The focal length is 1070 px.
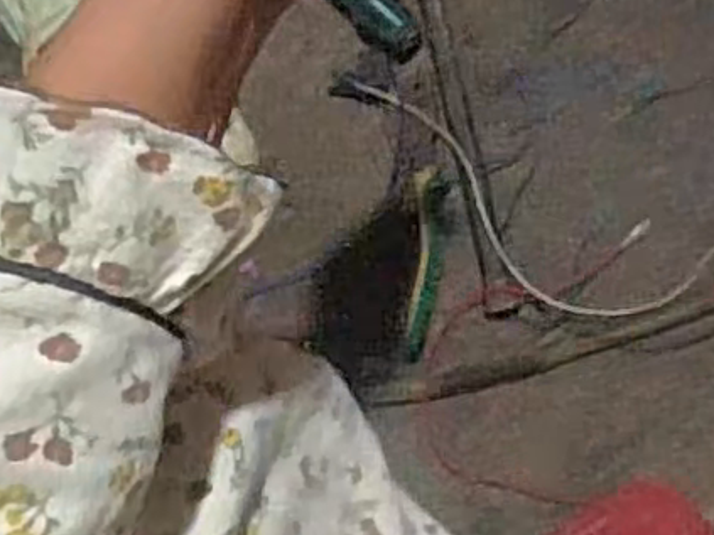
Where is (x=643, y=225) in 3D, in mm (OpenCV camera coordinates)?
(196, -29, 711)

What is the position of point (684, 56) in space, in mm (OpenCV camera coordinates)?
(218, -141, 687)

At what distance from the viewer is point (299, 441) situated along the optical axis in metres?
0.44

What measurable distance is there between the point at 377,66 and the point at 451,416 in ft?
0.82

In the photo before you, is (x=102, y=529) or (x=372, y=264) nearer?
(x=102, y=529)

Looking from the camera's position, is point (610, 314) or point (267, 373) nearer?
point (267, 373)

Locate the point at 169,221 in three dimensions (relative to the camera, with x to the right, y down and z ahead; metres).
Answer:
(-0.047, -0.012, 0.277)

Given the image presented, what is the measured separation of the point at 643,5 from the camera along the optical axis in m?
0.69

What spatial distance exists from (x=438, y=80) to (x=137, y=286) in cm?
48.0

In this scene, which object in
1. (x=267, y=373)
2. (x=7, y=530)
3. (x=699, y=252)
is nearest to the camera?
(x=7, y=530)

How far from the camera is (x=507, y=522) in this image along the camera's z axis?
746 mm

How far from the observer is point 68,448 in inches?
11.15

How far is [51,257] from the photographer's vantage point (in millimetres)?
269

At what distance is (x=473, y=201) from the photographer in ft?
2.40

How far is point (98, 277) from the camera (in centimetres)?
27.4

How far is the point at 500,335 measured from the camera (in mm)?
741

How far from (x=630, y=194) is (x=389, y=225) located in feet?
0.55

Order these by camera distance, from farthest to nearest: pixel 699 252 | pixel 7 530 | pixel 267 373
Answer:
1. pixel 699 252
2. pixel 267 373
3. pixel 7 530

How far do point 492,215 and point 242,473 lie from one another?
0.38 metres

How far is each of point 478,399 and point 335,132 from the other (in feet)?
0.70

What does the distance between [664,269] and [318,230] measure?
243mm

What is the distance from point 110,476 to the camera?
0.962 feet

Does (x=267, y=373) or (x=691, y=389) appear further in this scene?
(x=691, y=389)
